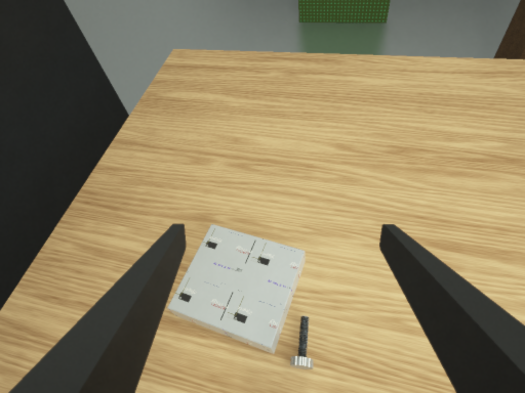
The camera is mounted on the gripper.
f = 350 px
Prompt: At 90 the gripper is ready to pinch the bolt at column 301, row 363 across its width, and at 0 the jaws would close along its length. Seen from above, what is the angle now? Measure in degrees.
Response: 82 deg

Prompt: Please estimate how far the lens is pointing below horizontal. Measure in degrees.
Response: 54 deg

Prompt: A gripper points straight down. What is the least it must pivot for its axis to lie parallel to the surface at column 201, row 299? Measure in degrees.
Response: 90 deg

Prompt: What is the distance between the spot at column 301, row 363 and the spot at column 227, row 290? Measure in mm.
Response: 91 millimetres

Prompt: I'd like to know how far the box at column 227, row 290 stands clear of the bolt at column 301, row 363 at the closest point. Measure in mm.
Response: 14 millimetres

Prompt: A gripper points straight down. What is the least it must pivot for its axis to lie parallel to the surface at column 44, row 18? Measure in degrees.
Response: 0 deg

